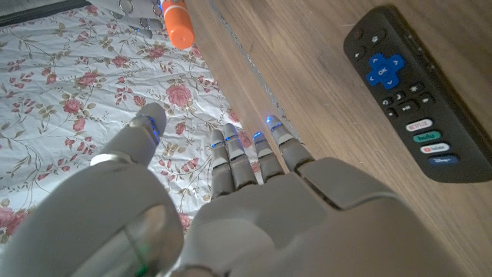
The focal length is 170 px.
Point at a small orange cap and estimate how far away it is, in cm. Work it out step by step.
Position in the image: (177, 18)
Opposite edges: (168, 30), (191, 25)
Size in pixels = √((191 - 168)² + (30 - 25)²) = 24 px
True size ≈ 2.5 cm
Distance = focal length × true size / size in pixels = 170 × 2.5 / 24 = 17.7 cm
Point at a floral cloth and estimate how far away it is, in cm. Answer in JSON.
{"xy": [88, 70], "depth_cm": 59.4}
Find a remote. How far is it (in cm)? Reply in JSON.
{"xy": [447, 141], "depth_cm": 12.5}
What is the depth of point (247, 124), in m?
0.541
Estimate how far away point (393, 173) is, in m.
0.190
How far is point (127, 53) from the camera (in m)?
0.630
